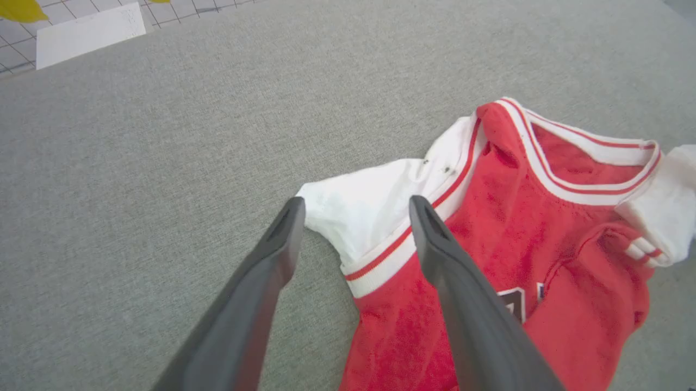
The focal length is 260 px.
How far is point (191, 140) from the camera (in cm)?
17.5
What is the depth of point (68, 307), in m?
0.13
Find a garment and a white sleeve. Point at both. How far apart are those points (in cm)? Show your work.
Garment: at (523, 180), depth ~ 16.7 cm
White sleeve: at (356, 201), depth ~ 15.8 cm
Difference across the image ~ 10.9 cm
Depth difference = 16.7 - 15.8 = 0.9 cm
Distance = sqrt(difference across the image**2 + depth difference**2) = sqrt(10.9**2 + 0.9**2) = 10.9 cm
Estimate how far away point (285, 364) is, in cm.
13.1
